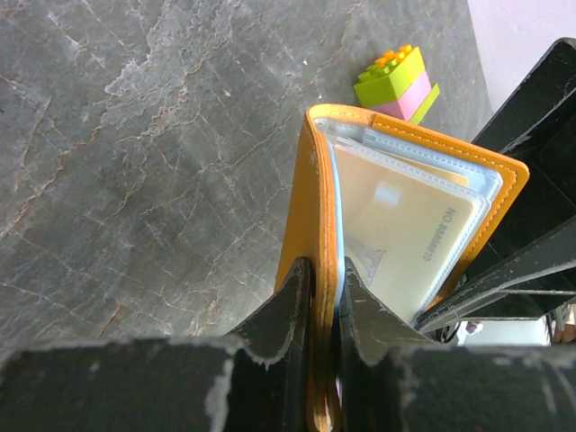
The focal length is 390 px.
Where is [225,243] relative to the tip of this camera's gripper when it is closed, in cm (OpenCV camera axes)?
(-4.6, -0.5, 5.4)

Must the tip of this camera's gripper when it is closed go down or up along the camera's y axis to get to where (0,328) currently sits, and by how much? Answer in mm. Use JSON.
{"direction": "down", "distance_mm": 18}

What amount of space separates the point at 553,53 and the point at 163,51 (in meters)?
0.170

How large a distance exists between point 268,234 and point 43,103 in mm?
119

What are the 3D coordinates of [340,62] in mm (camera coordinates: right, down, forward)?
(39, -113, 282)

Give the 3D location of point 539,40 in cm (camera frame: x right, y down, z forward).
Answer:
(35.1, -24.5, 50.4)

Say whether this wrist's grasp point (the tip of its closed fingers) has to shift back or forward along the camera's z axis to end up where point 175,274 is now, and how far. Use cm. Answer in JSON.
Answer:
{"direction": "forward", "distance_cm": 3.4}

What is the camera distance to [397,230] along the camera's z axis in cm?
14.1

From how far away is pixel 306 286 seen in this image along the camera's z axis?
0.357 ft

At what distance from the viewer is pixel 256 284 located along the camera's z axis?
8.52 inches

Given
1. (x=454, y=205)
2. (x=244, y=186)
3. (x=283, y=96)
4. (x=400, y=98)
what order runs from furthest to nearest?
(x=400, y=98), (x=283, y=96), (x=244, y=186), (x=454, y=205)

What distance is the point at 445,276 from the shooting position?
144 millimetres

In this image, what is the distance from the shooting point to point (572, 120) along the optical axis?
156mm

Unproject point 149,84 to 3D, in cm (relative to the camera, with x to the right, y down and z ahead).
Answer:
(-6.0, -5.8, 17.7)

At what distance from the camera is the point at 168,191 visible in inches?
7.16

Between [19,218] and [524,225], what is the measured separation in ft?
0.693

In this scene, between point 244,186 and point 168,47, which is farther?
point 244,186

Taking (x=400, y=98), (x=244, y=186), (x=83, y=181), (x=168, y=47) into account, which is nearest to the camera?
(x=83, y=181)

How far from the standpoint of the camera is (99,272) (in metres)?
0.160

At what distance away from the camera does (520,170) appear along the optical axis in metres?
0.129

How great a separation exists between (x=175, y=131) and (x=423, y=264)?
0.410 ft

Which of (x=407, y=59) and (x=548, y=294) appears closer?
(x=548, y=294)

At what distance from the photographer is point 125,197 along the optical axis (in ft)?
0.552

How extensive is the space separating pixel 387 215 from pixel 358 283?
0.125 feet

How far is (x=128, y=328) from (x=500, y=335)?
55.9cm

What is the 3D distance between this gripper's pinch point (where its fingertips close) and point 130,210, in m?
0.085

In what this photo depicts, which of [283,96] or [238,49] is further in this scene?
[283,96]
